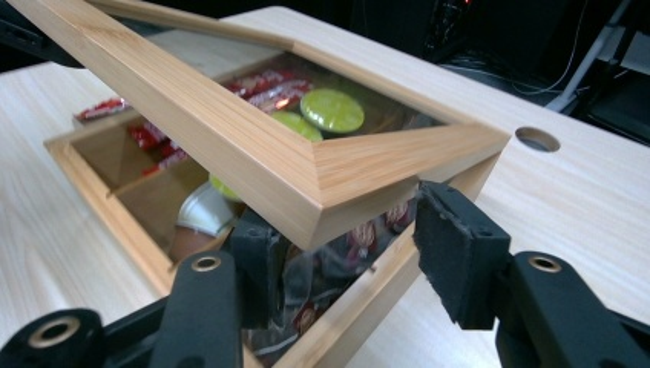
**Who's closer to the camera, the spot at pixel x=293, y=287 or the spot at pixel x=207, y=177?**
The spot at pixel x=293, y=287.

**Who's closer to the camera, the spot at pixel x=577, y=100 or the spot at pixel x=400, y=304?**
The spot at pixel x=400, y=304.

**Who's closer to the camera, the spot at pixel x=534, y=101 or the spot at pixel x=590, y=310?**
The spot at pixel x=590, y=310.

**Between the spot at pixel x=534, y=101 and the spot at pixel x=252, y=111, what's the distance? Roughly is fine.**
2.04 meters.

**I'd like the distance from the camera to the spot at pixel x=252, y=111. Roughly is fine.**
0.11 meters.

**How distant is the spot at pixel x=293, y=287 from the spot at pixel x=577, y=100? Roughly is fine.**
2.16 meters.

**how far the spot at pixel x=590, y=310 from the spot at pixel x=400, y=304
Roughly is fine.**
0.19 meters.

